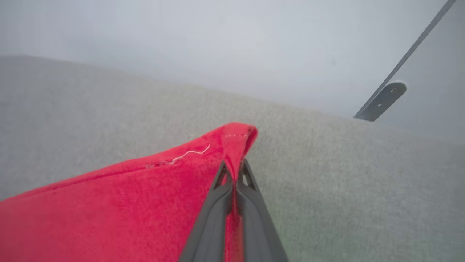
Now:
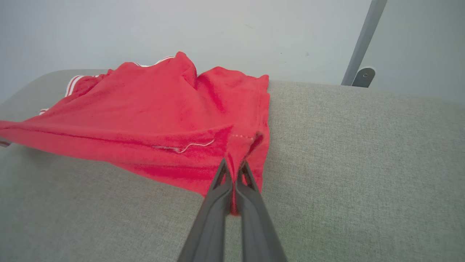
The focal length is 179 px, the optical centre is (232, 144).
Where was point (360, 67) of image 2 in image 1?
[389, 81]
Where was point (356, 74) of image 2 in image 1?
[382, 88]
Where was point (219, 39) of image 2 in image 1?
[218, 29]
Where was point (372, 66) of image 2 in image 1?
[403, 81]
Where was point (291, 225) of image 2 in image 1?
out of view
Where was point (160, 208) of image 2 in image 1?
out of view
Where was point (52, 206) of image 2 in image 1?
out of view
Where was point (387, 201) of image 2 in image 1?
out of view
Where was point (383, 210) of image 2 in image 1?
out of view
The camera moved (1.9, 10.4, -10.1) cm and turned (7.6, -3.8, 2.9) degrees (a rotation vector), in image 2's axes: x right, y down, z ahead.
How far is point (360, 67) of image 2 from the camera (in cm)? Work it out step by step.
Same point in image 1: (389, 81)
Lens distortion: too large to triangulate
Depth ≈ 46.5 cm
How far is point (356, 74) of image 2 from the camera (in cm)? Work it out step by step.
Same point in image 1: (382, 88)
Lens distortion: too large to triangulate
Depth ≈ 48.0 cm
